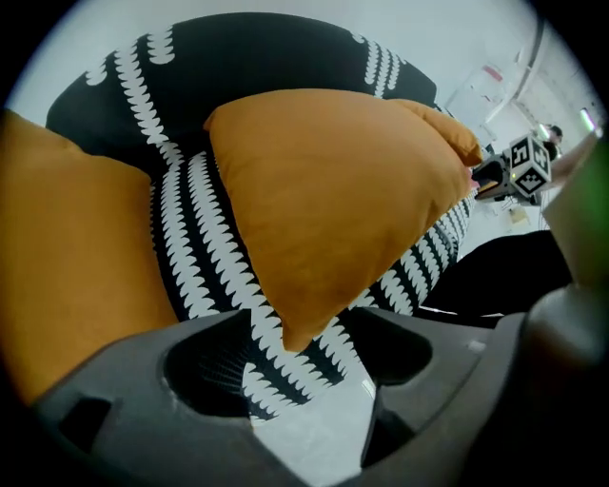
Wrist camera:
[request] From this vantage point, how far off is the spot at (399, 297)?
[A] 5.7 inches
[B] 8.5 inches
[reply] B
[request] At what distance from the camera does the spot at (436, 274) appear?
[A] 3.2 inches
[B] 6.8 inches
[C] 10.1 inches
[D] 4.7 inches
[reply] C
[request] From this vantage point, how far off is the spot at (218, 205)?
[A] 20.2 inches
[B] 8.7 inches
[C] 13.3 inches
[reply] B
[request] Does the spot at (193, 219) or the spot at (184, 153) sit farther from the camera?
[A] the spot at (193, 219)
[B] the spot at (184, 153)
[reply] B
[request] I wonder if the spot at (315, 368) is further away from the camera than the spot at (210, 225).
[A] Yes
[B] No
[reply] B
